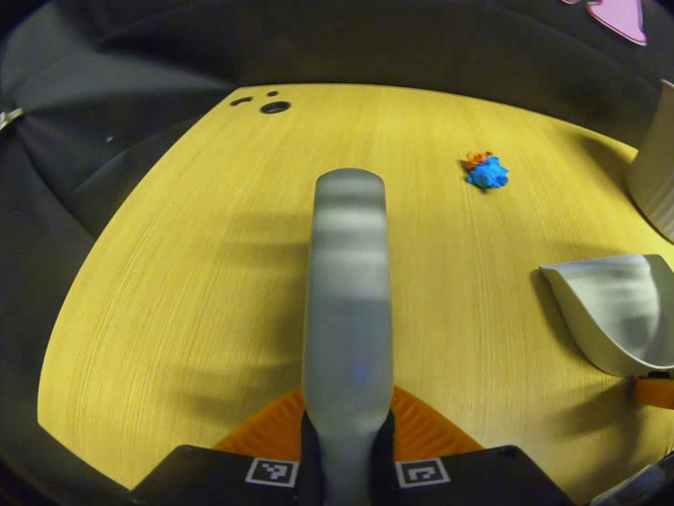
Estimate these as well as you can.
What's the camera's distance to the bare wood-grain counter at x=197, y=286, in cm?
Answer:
approx. 23.2 centimetres
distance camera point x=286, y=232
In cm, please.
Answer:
approx. 26.5 centimetres
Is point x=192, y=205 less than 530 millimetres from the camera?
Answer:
yes
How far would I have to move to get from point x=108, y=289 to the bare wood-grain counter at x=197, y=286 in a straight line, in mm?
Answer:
approx. 112 millimetres
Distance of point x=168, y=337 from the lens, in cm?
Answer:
approx. 20.2 centimetres
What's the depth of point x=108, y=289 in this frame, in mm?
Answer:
approx. 228 millimetres
